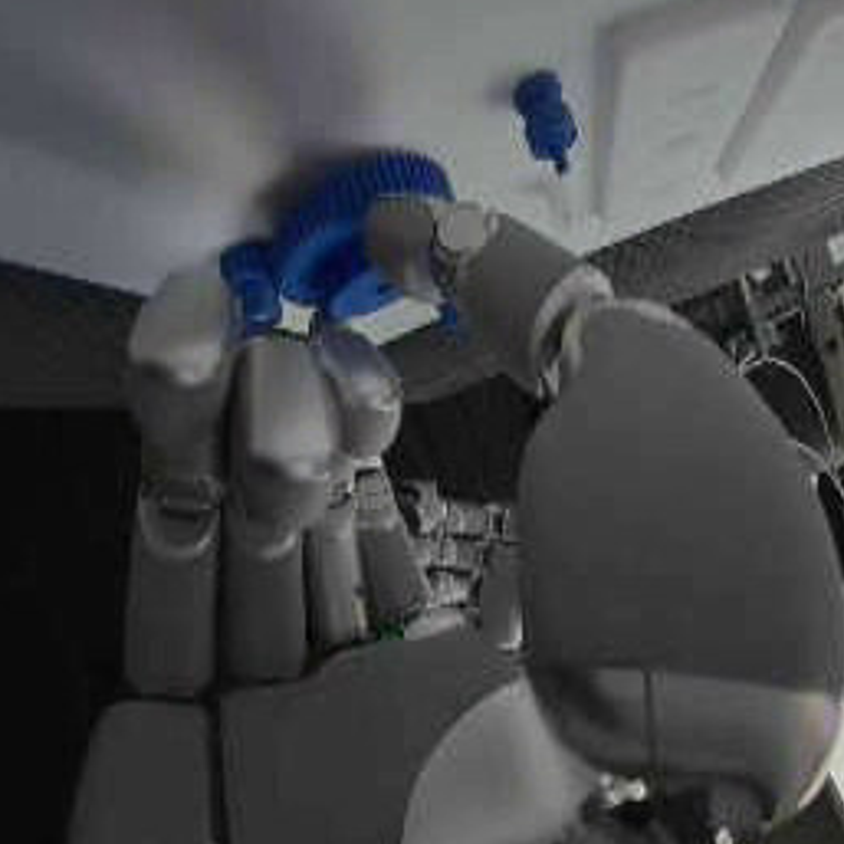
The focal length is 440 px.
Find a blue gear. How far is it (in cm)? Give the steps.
Pixel: (316, 254)
Edges: (315, 306), (396, 152)
Apparent span = sqrt((396 - 315)**2 + (306 - 152)**2) = 174 px
True span ~ 5.0 cm
Depth = focal length * true span / apparent span = 440 * 5.0 / 174 = 12.6 cm
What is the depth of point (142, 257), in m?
0.118
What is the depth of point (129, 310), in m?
0.149
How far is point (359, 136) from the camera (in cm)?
10.8
